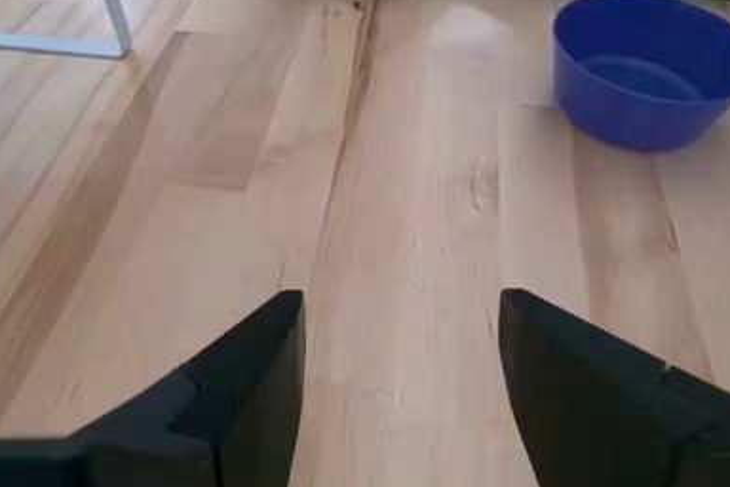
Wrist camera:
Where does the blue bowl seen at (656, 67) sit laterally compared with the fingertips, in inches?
That's 7.7 in right.
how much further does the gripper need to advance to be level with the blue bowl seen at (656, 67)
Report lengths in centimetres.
About 32.9 cm along the axis.
